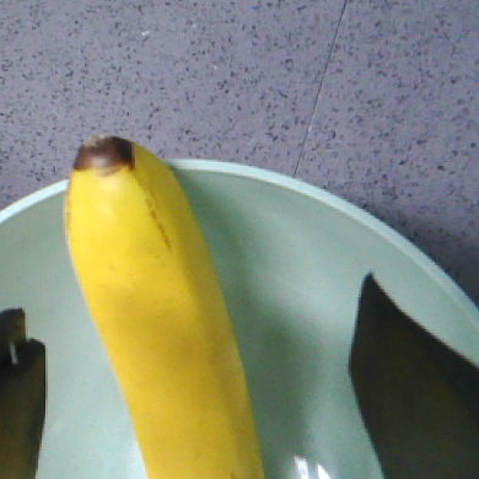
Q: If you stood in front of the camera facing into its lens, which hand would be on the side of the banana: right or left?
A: right
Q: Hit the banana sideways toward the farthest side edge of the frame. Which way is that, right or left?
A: right
